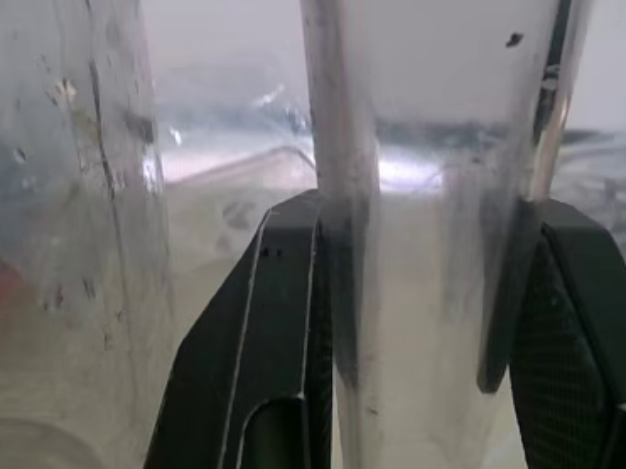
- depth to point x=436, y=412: 9.4 cm
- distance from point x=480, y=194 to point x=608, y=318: 1.7 cm
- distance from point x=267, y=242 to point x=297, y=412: 2.1 cm
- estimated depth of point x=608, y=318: 6.7 cm
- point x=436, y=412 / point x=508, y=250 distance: 2.9 cm
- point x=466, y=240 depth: 7.4 cm
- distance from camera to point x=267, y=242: 7.7 cm
